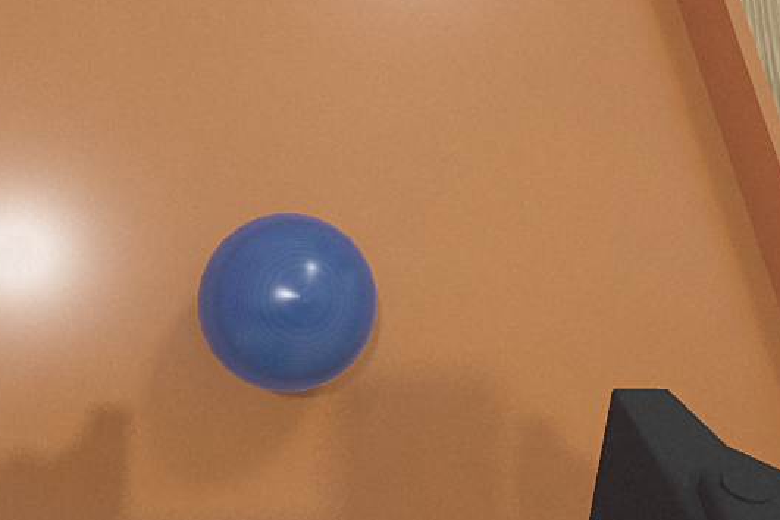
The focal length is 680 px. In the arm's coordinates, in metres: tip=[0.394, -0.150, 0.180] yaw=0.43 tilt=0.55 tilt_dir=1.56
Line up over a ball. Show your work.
Ball: pixel (287, 301)
Where the gripper would land: (227, 394)
Gap right in the picture ≈ 0.008 m
Gap up in the picture ≈ 0.023 m
Picture right, in the arm's axes = (cos(yaw), sin(yaw)) = (cos(0.43), sin(0.43)) = (0.909, 0.417)
Picture up, in the arm's axes = (-sin(yaw), cos(yaw)) = (-0.417, 0.909)
Move = gap right × picture right + gap up × picture up = 0.008 × (0.909, 0.417) + 0.023 × (-0.417, 0.909) = (-0.002, 0.024) m
Goal = tip + move = (0.394, -0.150) + (-0.002, 0.024) = (0.392, -0.126) m
Length of the move = √((-0.002)² + 0.024²) = 0.024 m
Already lined up (within 0.02 m)? 0.024 ≥ 0.02, so no
